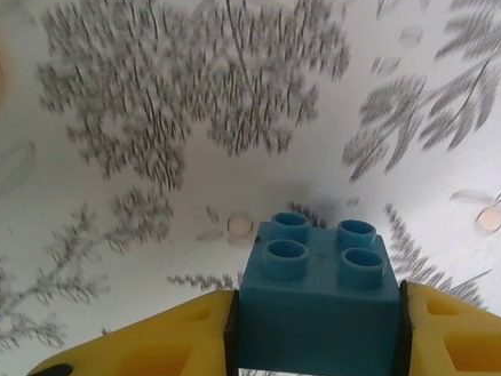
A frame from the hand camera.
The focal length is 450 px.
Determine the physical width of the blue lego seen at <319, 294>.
Roughly 3.0 cm
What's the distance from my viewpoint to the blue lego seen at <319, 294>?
Roughly 8.3 cm
